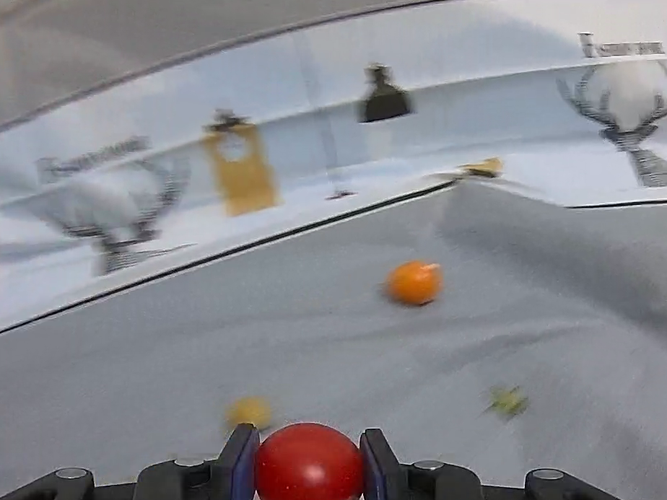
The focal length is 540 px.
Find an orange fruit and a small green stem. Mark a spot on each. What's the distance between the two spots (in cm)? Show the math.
Orange fruit: pixel (414, 282), depth: about 42.3 cm
Small green stem: pixel (507, 400), depth: about 34.3 cm
Difference across the image: about 9.6 cm
Depth difference = 42.3 - 34.3 = 8.0 cm
Total distance = sqrt(difference across the image^2 + depth difference^2) = sqrt(9.6^2 + 8.0^2) = 12.5 cm
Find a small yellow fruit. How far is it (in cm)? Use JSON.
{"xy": [249, 408], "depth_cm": 36.5}
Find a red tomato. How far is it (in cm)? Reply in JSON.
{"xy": [310, 475], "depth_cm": 12.2}
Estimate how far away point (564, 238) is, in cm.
41.2
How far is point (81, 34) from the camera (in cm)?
49.1
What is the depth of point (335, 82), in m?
0.525
